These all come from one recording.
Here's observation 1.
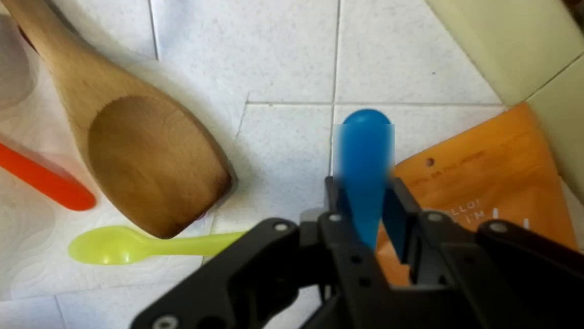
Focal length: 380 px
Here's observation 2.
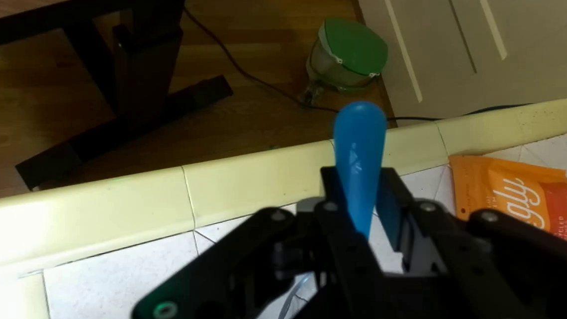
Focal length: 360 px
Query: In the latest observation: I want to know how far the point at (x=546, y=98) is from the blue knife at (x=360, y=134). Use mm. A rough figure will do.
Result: about 1092 millimeters
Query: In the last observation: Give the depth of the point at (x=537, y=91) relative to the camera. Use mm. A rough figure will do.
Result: about 1002 millimeters
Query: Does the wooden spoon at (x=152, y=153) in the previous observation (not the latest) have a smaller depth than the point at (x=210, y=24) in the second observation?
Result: yes
